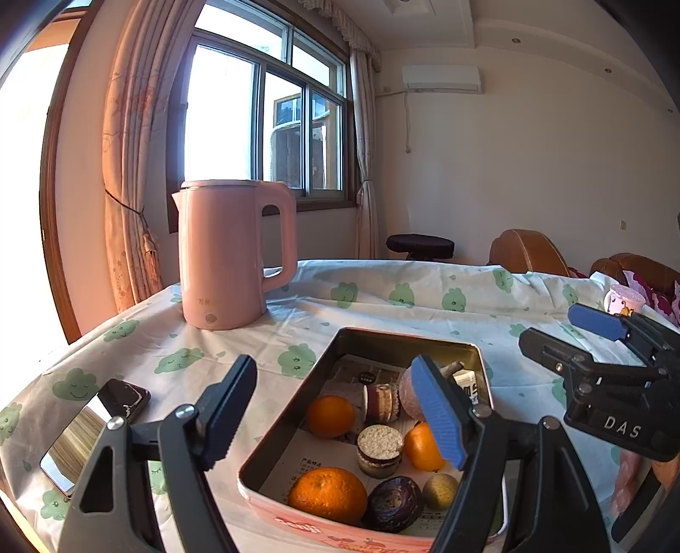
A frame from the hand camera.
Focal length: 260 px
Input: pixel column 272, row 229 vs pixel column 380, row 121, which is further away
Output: pixel column 380, row 121
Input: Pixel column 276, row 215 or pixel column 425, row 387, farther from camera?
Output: pixel column 276, row 215
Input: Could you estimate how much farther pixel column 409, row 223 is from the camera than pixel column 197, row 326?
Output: 2.22 meters
